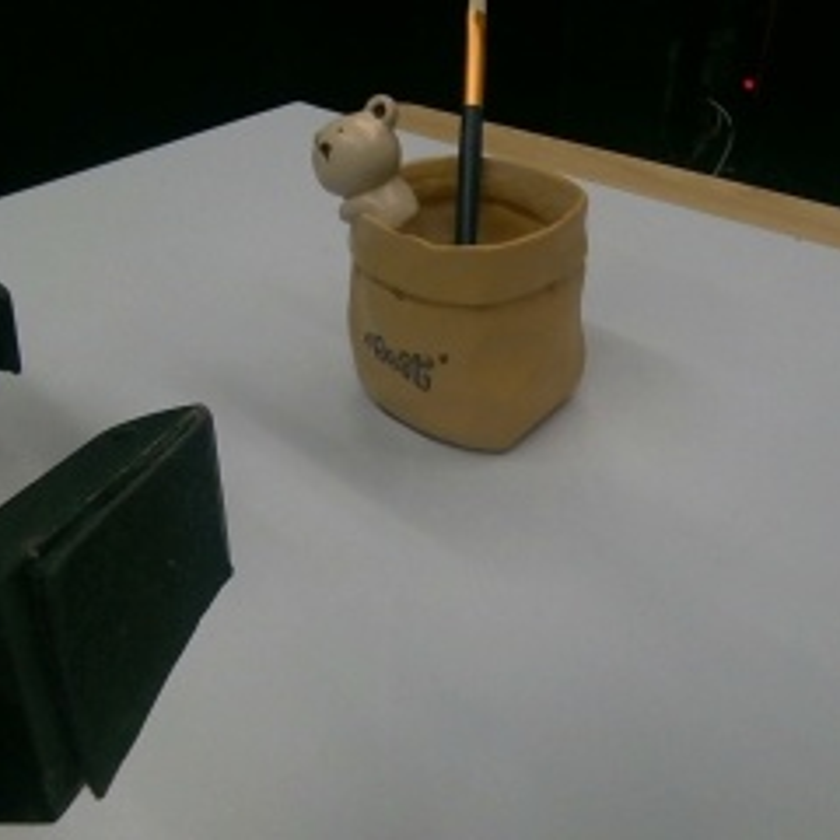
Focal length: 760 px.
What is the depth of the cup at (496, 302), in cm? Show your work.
Actual size ≈ 7.5 cm
Endpoints: (351, 302), (579, 302)
Size in pixels = 579 - 351 = 228 px
Depth = focal length * actual size / size in pixels = 760 * 7.5 / 228 = 25.0 cm
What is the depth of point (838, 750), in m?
0.175
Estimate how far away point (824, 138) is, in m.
1.523
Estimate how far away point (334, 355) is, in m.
0.312
